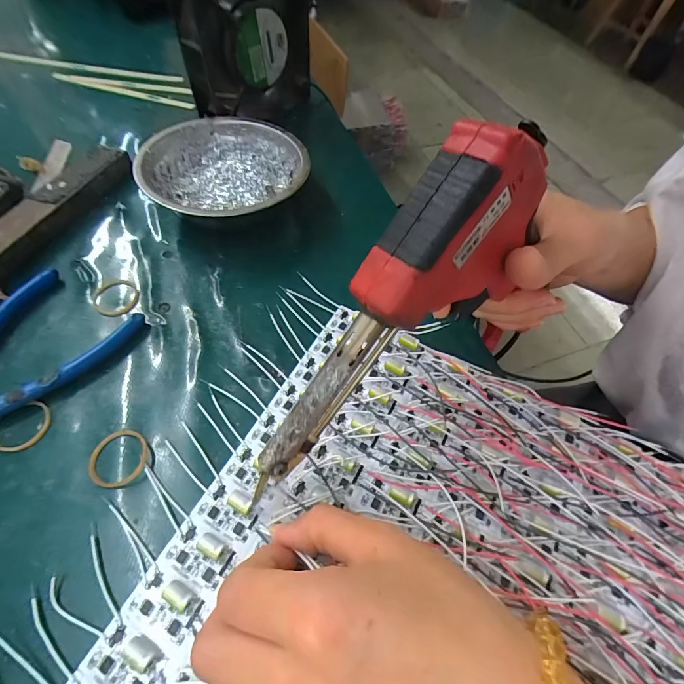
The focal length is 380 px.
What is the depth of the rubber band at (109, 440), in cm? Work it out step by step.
Edges: (89, 459), (151, 459)
Physical size ≈ 3.4 cm
Size in the image = 151 - 89 = 62 px
Distance = focal length * physical size / size in the image = 380 * 3.4 / 62 = 20.8 cm
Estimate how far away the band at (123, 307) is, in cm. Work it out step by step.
Edges: (91, 298), (140, 298)
Physical size ≈ 3.4 cm
Size in the image = 140 - 91 = 49 px
Distance = focal length * physical size / size in the image = 380 * 3.4 / 49 = 26.4 cm
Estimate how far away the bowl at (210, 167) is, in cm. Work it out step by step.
Edges: (131, 167), (311, 167)
Physical size ≈ 14.8 cm
Size in the image = 311 - 131 = 180 px
Distance = focal length * physical size / size in the image = 380 * 14.8 / 180 = 31.2 cm
